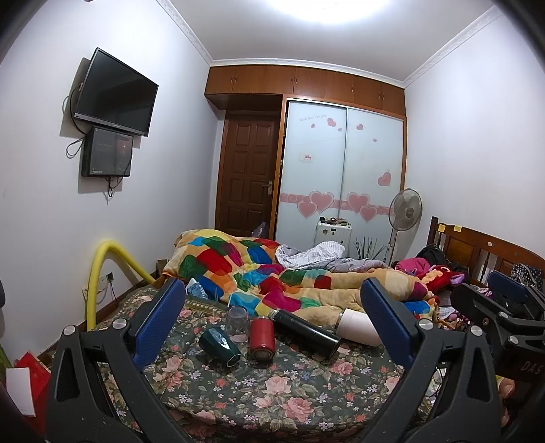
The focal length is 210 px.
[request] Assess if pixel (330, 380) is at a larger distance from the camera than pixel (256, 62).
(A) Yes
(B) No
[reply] (B) No
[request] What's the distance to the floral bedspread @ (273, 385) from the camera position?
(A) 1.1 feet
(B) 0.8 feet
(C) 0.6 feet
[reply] (A) 1.1 feet
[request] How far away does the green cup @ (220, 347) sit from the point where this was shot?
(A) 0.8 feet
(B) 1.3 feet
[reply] (B) 1.3 feet
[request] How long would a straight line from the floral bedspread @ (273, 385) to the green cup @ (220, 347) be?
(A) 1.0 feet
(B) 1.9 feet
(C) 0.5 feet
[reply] (C) 0.5 feet
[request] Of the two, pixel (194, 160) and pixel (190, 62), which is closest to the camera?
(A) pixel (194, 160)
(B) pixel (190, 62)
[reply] (B) pixel (190, 62)
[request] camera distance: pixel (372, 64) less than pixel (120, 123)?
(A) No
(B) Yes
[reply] (A) No
